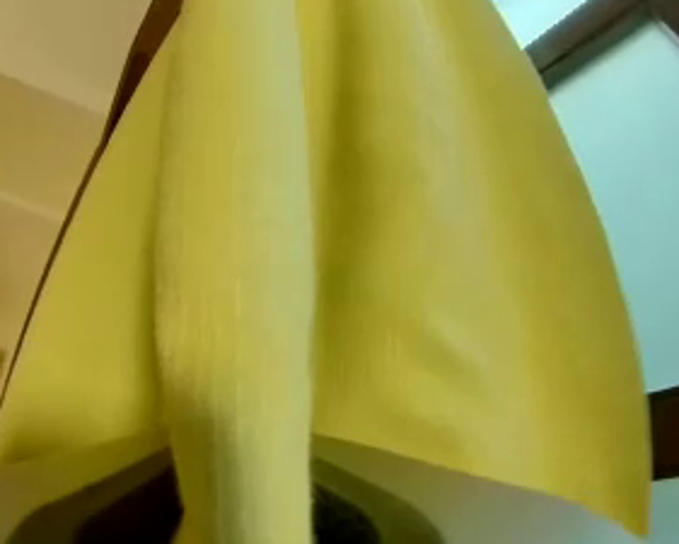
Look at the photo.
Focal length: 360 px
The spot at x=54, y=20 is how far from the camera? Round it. Depth: 93 centimeters.
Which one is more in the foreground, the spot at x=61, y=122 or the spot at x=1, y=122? The spot at x=1, y=122, I think.
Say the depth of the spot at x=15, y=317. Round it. I'd estimate 95 centimeters.
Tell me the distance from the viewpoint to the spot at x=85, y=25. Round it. About 99 centimeters from the camera.
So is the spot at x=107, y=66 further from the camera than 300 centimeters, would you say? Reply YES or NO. NO
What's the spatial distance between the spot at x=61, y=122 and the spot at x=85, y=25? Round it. It's about 50 centimeters.
